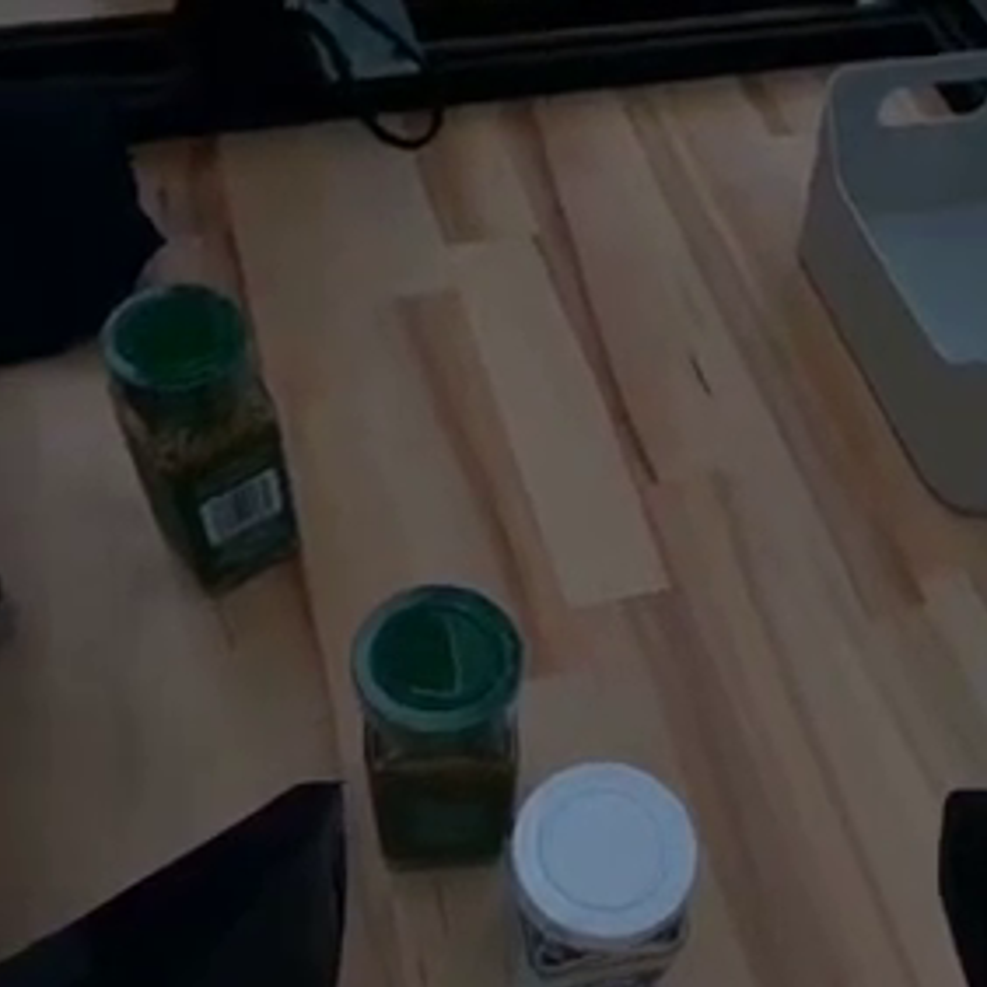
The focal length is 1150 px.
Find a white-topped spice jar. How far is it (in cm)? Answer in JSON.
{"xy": [603, 855], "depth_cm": 27.3}
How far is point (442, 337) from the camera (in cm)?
50.4
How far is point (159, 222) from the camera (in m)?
0.530
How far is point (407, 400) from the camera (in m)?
0.483
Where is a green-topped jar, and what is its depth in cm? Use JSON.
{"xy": [442, 645], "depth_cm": 29.9}
